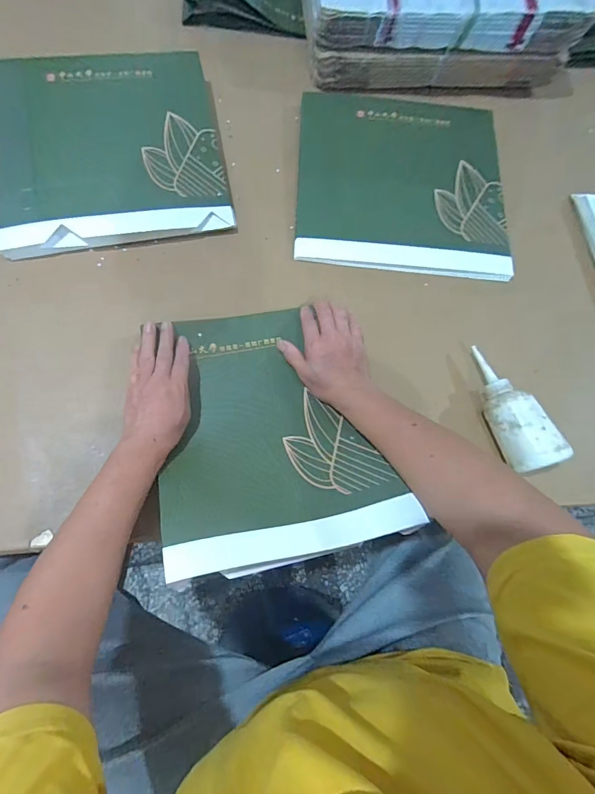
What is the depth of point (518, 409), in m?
0.438
